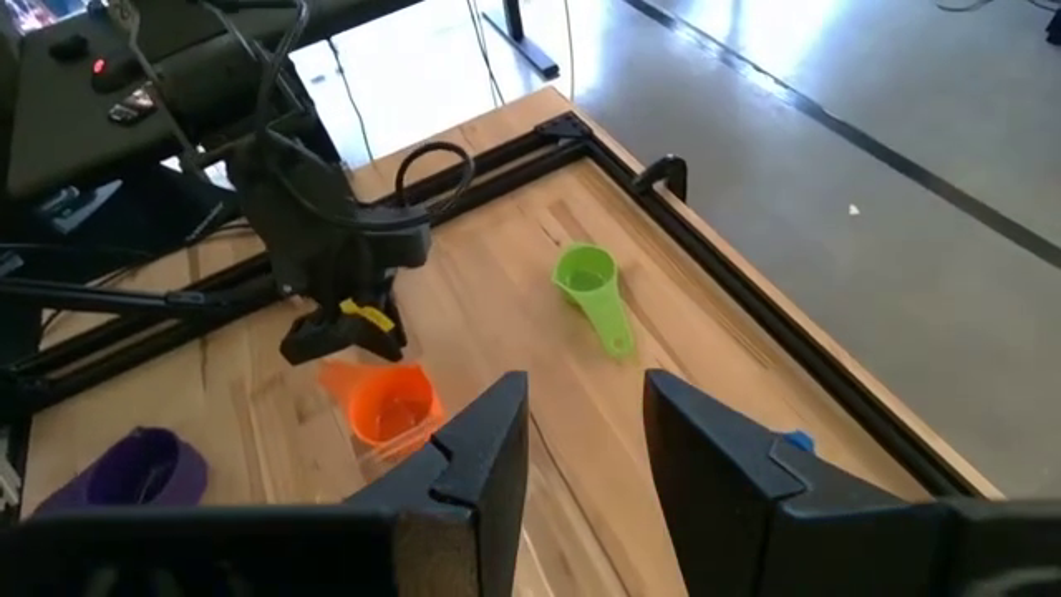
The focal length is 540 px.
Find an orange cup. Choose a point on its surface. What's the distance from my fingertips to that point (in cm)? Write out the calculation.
Where the fingertips would meet: at (593, 392), depth ~ 10.9 cm
Orange cup: at (385, 395), depth ~ 51.5 cm
Ahead = object depth - fingertip depth = 51.5 - 10.9 = 40.6 cm
Right of the fingertips ~ -16.0 cm
Down from the fingertips ~ 7.3 cm
Straight-line distance = sqrt(ahead**2 + right**2 + down**2) = sqrt(40.6**2 + (-16.0)**2 + 7.3**2) = 44.2 cm
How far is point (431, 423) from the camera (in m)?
0.501
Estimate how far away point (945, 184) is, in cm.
173.0
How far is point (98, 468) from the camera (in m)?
0.478
